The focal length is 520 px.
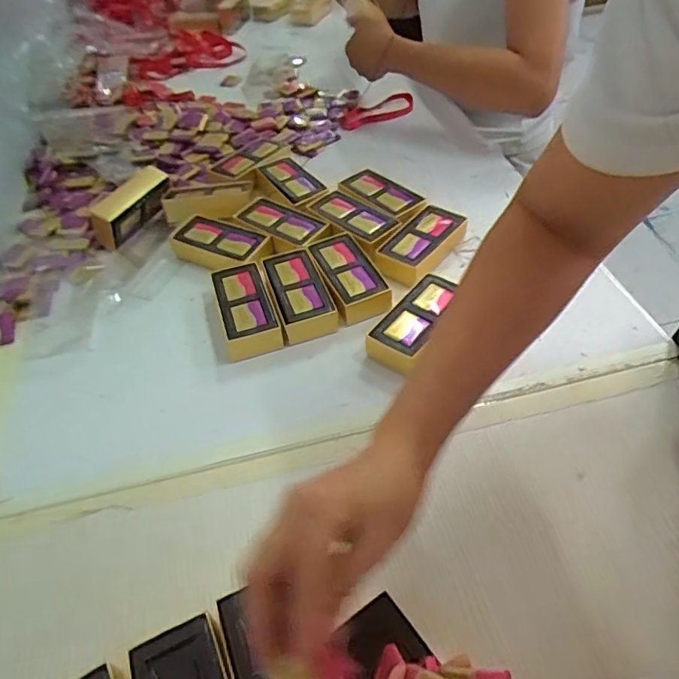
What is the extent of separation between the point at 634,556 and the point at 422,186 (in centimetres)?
52.5

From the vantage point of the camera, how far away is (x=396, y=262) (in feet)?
1.910

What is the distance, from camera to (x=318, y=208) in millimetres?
663

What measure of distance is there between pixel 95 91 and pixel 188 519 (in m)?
0.911

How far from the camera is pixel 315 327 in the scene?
1.770 ft

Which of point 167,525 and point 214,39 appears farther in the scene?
point 214,39

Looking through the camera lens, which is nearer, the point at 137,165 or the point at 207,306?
the point at 207,306

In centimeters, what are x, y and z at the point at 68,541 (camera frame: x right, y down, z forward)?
(-21.7, 16.1, 41.9)

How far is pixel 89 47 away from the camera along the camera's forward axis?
43.05 inches

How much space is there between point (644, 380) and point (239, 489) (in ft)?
1.254

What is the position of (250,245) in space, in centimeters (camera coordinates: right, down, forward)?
(-10.6, -11.1, 62.2)

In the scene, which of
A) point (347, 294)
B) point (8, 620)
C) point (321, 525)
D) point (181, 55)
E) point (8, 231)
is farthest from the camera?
point (181, 55)

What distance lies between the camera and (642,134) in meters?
0.254

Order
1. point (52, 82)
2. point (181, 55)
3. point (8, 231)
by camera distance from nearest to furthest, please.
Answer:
point (8, 231) → point (52, 82) → point (181, 55)

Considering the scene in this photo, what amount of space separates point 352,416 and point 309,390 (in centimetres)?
5.1

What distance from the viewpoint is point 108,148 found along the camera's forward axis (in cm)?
82.7

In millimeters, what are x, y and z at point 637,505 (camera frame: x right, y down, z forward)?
(235, 131, 414)

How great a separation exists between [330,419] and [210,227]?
0.307m

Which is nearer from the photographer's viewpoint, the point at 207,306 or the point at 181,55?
the point at 207,306

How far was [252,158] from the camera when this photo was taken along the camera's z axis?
745mm

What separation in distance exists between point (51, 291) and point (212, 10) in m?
0.956

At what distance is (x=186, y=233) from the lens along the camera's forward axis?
2.092 feet

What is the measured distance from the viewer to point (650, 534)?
400mm
